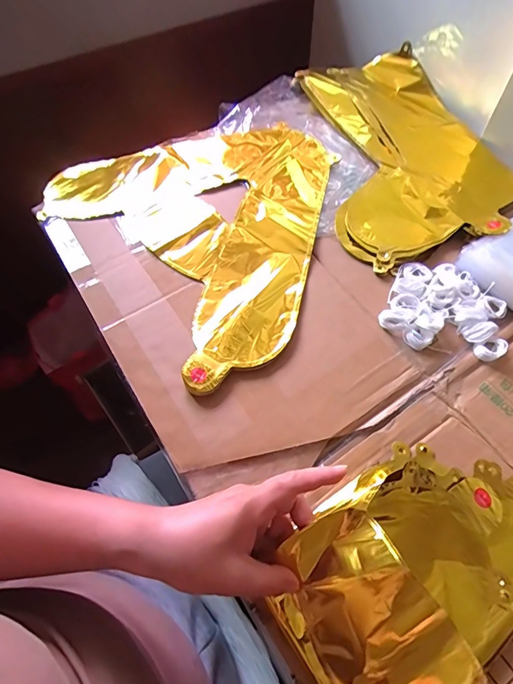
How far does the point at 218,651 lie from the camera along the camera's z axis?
396mm

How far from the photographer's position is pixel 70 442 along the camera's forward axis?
1.351 meters

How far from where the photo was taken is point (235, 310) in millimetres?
446

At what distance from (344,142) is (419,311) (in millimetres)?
315

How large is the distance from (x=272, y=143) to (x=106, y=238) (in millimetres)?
280

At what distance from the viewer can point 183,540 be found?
10.95 inches

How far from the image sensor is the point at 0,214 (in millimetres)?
541

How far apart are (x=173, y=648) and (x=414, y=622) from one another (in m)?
0.225

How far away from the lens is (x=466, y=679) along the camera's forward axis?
25.4 centimetres

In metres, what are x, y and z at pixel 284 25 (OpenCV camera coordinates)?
(0.069, -0.770, 0.984)

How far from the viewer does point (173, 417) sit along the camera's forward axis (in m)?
0.389

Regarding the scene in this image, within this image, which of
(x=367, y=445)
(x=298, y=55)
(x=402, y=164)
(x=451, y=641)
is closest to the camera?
(x=451, y=641)

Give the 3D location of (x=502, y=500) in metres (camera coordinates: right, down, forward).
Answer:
(0.205, 0.133, 0.338)

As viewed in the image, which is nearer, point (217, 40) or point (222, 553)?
point (222, 553)

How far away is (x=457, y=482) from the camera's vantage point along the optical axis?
13.32 inches

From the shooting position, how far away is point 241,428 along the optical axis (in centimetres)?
38.0

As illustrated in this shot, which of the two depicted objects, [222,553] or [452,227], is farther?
[452,227]

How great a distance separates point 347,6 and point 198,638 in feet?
3.642

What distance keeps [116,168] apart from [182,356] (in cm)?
33.6

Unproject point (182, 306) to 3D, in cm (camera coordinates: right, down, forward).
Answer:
(-8.2, -3.9, 44.7)

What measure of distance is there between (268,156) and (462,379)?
15.70 inches

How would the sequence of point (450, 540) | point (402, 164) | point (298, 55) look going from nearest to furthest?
point (450, 540)
point (402, 164)
point (298, 55)

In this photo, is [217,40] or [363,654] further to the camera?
[217,40]
